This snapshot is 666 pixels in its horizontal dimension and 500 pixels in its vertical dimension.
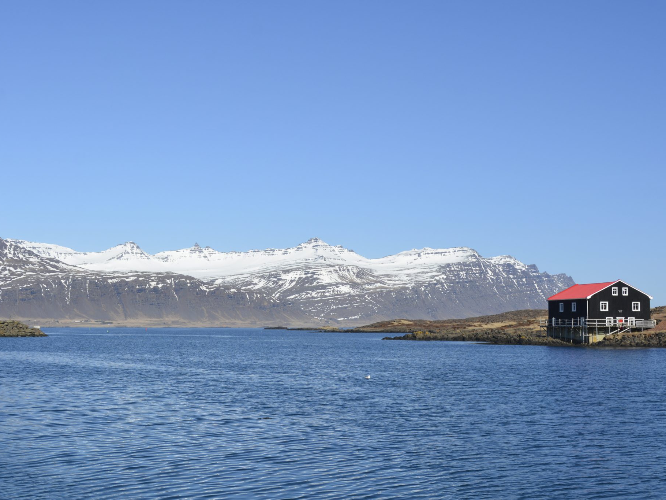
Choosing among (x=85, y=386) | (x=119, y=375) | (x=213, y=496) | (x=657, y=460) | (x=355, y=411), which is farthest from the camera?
(x=119, y=375)

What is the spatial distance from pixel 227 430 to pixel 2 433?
11205 mm

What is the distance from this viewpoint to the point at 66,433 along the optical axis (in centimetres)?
3799

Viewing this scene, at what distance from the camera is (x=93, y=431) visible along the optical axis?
38.6 m

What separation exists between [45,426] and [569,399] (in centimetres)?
3533

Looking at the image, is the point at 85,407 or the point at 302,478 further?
the point at 85,407

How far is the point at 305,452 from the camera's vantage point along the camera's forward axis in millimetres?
33954

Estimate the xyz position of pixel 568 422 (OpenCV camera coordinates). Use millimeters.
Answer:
(13485, 9896, 43703)

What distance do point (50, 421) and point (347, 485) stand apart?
2165 centimetres

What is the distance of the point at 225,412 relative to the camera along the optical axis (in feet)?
153

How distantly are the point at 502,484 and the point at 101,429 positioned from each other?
69.8 ft

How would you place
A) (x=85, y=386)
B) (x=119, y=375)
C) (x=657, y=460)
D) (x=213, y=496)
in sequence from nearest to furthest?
(x=213, y=496)
(x=657, y=460)
(x=85, y=386)
(x=119, y=375)

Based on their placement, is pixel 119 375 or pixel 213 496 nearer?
pixel 213 496

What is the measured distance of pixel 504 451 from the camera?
34.9 m

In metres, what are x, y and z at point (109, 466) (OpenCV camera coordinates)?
(-9.06, 8.76, 30.61)

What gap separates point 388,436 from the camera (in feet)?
126

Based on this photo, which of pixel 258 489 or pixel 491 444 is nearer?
pixel 258 489

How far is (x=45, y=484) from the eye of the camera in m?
27.7

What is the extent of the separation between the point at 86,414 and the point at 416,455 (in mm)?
21474

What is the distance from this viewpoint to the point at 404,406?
50749 mm

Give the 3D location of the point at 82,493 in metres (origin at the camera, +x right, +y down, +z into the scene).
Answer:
(-8.78, 8.53, 26.51)

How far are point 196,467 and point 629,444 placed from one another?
68.7ft

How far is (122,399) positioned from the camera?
2076 inches
